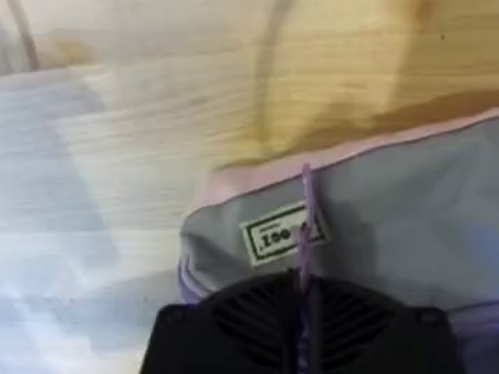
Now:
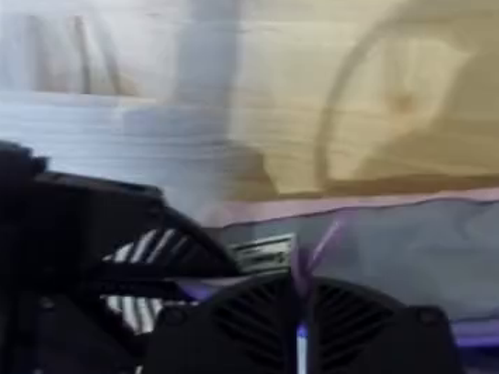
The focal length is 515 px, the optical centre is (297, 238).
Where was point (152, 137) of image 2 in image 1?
[122, 108]
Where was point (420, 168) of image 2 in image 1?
[456, 85]
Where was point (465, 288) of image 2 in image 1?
out of view
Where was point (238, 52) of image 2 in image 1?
out of view
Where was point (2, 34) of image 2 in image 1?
out of view
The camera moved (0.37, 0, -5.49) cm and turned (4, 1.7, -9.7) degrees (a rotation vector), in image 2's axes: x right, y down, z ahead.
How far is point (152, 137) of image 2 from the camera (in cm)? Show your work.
Same point in image 1: (122, 108)
Lens distortion: small
Without the rotation = (122, 108) rotated by (-4, -1.7, 9.7) degrees = (129, 116)
Shift in x = 129 − 152 = -23 px
Pixels from centre = 129 − 297 = -168 px
Depth = (focal length × move right − pixels from centre × move ahead) ÷ shift = (515 × 0.37 − (-168) × (-5.49)) ÷ (-23) = (190.55 − 922.32) ÷ (-23) = -731.77 ÷ (-23) = 31.8 cm
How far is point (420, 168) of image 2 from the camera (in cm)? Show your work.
Same point in image 1: (456, 85)
Lens distortion: small
Without the rotation = (456, 85) rotated by (-4, -1.7, 9.7) degrees = (457, 151)
Shift in x = 457 − 420 = 37 px
Pixels from centre = 457 − 297 = 160 px
Depth = (focal length × move right − pixels from centre × move ahead) ÷ shift = (515 × 0.37 − 160 × (-5.49)) ÷ 37 = (190.55 − (-878.4)) ÷ 37 = 1068.95 ÷ 37 = 28.9 cm
